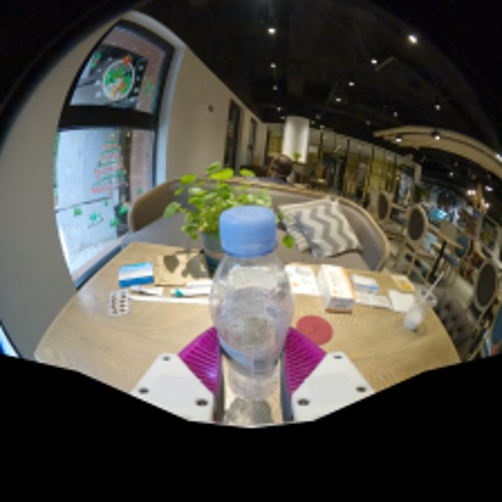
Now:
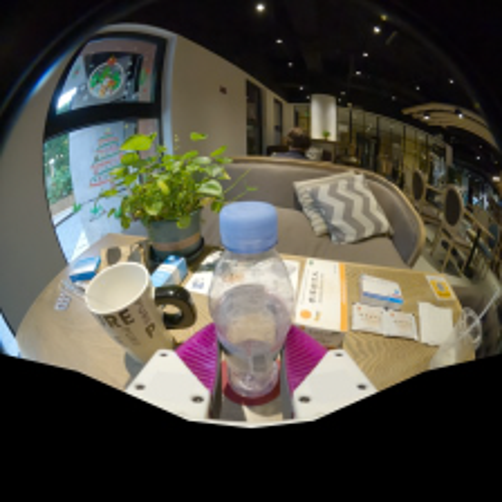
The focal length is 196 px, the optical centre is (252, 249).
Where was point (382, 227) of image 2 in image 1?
[353, 244]
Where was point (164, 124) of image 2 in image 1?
[160, 137]
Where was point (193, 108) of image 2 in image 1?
[186, 125]
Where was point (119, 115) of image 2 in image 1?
[124, 122]
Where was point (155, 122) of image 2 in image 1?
[152, 134]
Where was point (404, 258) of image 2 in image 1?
[372, 268]
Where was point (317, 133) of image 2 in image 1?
[288, 154]
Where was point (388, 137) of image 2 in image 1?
[356, 158]
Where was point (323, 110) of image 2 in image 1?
[297, 132]
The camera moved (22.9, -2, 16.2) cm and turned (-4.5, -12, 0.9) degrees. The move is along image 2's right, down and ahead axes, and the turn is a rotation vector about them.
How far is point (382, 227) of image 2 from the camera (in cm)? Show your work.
In image 1: (353, 244)
Lens distortion: too large to triangulate
Estimated depth ≈ 92.3 cm
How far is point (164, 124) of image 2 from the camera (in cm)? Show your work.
In image 1: (160, 137)
Lens distortion: too large to triangulate
Estimated depth ≈ 136.6 cm
